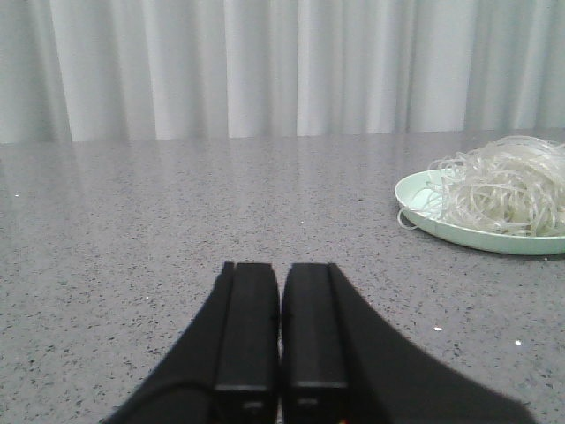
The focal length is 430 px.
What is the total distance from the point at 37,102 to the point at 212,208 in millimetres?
520

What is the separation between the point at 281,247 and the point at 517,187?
19.4 cm

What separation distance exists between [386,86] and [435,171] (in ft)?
1.079

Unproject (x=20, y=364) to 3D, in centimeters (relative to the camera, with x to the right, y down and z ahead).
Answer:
(-14.8, 9.7, 24.5)

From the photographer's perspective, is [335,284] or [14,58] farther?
[14,58]

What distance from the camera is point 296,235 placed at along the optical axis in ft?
1.293

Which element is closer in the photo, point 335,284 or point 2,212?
point 335,284

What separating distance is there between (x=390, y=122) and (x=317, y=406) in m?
0.771

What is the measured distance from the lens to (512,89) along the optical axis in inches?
31.12

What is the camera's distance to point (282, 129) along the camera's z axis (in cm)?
81.1

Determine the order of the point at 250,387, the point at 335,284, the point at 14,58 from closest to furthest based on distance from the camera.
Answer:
the point at 250,387 → the point at 335,284 → the point at 14,58

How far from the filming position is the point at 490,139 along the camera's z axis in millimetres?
727

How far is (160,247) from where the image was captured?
1.239 ft

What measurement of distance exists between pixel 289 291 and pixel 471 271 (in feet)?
0.867

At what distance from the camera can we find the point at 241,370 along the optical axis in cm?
7.5

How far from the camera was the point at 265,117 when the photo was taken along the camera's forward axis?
31.76 inches

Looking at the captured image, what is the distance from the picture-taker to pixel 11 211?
0.475 metres

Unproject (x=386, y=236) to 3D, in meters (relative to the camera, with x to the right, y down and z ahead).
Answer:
(0.092, 0.039, 0.386)

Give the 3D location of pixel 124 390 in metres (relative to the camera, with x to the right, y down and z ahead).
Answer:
(-0.081, 0.102, 0.224)

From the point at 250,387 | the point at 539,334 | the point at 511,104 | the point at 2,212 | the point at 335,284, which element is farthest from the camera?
the point at 511,104

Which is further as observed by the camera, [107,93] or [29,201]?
[107,93]

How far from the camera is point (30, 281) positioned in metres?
0.333

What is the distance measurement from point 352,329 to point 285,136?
72.6 centimetres
